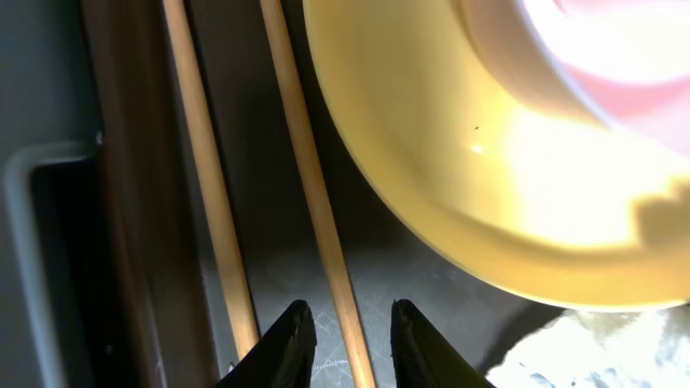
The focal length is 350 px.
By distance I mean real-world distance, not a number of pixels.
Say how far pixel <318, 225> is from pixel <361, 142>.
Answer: 0.033 m
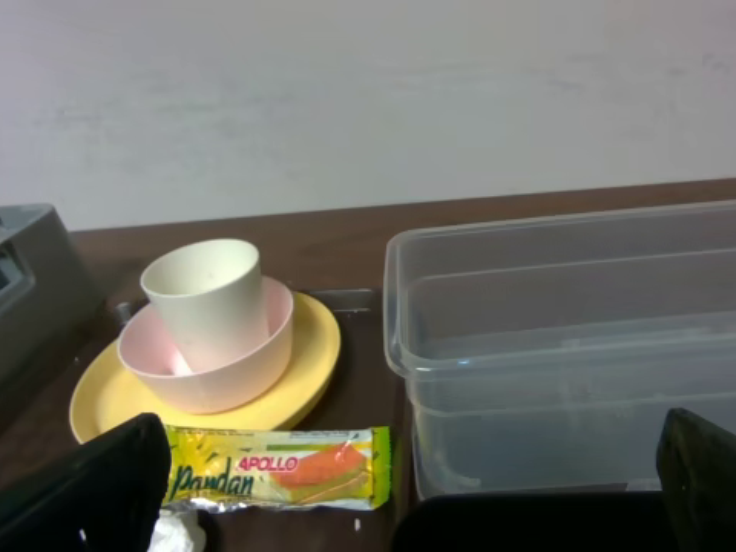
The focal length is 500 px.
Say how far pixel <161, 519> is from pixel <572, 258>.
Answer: 0.277 m
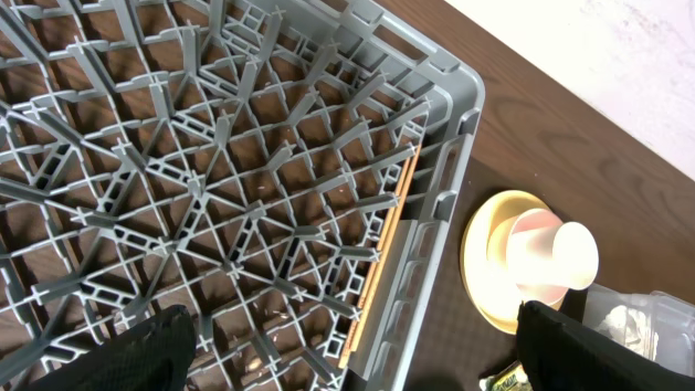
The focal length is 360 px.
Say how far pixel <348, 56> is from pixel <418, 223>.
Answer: 0.206 m
